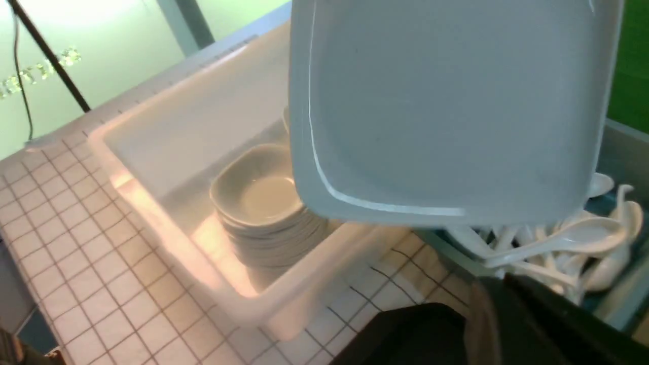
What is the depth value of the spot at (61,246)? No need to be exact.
28 in.
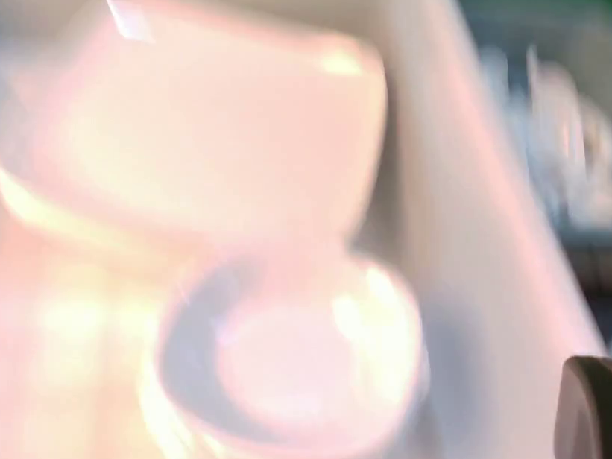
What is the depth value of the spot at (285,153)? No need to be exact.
20 in.
